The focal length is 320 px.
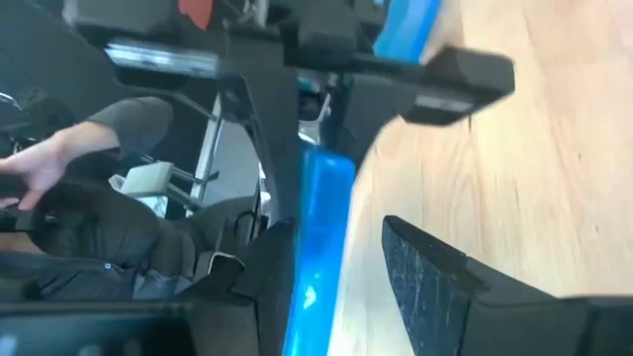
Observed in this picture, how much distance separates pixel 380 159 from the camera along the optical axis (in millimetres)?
307

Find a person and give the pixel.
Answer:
[89, 188]

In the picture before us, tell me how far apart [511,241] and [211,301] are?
0.23 m

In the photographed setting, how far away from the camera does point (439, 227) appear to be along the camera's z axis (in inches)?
9.65

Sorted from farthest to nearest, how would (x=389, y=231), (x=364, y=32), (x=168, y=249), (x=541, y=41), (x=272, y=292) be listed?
(x=168, y=249), (x=541, y=41), (x=364, y=32), (x=389, y=231), (x=272, y=292)

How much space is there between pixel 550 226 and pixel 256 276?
0.21 meters

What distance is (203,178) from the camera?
202.7cm

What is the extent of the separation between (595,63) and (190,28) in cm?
25.6

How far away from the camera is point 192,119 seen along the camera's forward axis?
2.14 metres

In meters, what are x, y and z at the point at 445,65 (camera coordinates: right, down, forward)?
(0.057, -0.050, 0.140)

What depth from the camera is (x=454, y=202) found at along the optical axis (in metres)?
0.24

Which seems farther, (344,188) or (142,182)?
(142,182)

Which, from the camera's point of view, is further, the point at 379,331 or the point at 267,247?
the point at 379,331

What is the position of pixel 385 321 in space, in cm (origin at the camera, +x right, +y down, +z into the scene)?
(5.3, 11.0, 24.5)

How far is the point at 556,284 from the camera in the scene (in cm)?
18.7

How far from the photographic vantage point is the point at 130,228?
656 mm

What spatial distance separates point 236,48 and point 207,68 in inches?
0.94

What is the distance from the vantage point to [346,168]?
0.11 meters
